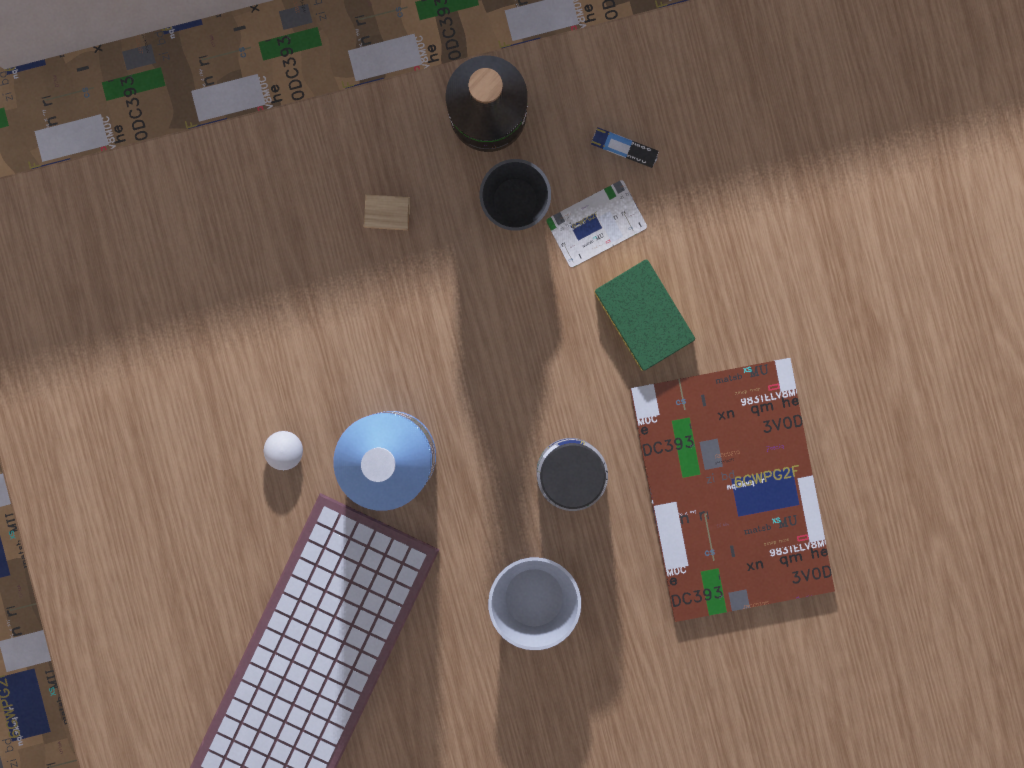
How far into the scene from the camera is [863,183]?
3025 mm

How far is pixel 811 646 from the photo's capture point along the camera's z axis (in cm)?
302.7

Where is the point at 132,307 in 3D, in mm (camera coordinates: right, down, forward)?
(-374, -75, 3026)

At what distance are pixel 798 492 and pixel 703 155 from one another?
1.130ft

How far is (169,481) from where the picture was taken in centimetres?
302.6

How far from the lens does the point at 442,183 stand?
3025 millimetres

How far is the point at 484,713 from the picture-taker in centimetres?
302.7

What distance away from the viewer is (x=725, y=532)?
9.886ft

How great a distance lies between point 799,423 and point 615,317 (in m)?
0.210

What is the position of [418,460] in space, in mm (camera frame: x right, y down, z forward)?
(-84, 69, 2775)

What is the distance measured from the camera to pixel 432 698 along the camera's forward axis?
3.027 metres

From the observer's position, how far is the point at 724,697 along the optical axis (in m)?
3.027

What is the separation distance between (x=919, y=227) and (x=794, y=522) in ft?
1.036

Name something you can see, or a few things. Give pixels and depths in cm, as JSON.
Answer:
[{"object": "book", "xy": [732, 489], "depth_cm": 301.3}, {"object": "cup", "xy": [534, 603], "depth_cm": 302.3}]

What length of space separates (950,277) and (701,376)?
0.870ft

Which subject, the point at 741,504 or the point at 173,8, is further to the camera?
the point at 173,8

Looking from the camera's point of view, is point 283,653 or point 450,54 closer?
point 283,653
